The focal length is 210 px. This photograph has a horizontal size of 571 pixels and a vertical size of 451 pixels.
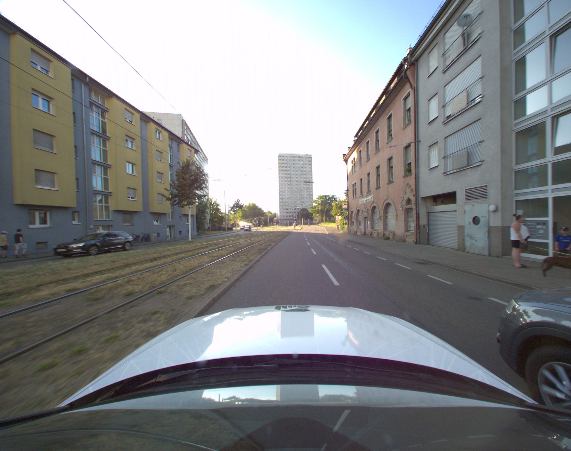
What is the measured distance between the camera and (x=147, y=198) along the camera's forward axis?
2668cm

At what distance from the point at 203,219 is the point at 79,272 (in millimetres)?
39165

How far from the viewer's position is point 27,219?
14892 millimetres

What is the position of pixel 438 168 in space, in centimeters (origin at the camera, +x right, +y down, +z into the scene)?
(843, -309, 1205)

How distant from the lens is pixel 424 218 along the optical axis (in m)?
13.8

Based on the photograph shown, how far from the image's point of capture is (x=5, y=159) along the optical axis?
13.9 m

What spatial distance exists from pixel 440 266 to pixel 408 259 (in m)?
1.66

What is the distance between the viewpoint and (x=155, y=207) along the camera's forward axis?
89.1 feet

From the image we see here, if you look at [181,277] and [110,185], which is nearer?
[181,277]

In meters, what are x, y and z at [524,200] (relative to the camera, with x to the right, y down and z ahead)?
(9.48, -0.93, 8.63)

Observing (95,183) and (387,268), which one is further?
(95,183)

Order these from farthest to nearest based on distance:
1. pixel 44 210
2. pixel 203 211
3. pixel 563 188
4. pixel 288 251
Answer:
pixel 203 211 > pixel 44 210 > pixel 288 251 > pixel 563 188

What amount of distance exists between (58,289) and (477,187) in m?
14.8

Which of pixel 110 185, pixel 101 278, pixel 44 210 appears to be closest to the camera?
pixel 101 278

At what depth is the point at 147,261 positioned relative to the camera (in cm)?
911

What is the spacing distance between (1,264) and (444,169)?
82.1 feet

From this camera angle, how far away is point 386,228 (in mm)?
20170

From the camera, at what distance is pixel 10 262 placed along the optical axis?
1267cm

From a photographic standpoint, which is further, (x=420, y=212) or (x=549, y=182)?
(x=420, y=212)

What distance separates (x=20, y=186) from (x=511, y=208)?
27538 mm

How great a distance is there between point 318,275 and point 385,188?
15.7 meters

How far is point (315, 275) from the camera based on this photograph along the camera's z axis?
21.7 feet

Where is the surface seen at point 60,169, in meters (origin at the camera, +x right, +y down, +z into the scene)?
(-17.67, -4.18, 16.47)
